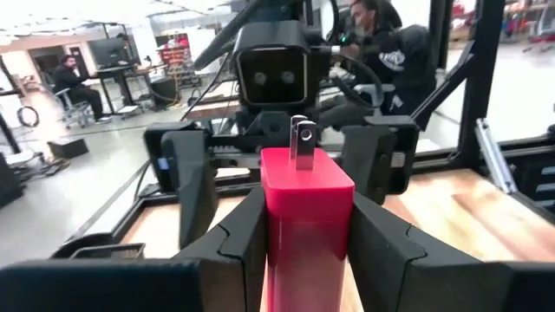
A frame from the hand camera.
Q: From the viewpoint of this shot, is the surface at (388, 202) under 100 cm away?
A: yes
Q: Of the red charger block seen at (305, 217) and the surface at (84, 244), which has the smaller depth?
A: red charger block seen at (305, 217)
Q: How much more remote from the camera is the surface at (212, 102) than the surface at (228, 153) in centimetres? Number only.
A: 148.0
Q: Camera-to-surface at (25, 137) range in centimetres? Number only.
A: 356.4
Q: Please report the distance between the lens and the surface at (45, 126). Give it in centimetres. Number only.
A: 396.2
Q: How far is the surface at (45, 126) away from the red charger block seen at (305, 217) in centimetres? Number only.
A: 513.7
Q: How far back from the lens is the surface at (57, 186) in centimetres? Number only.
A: 296.7
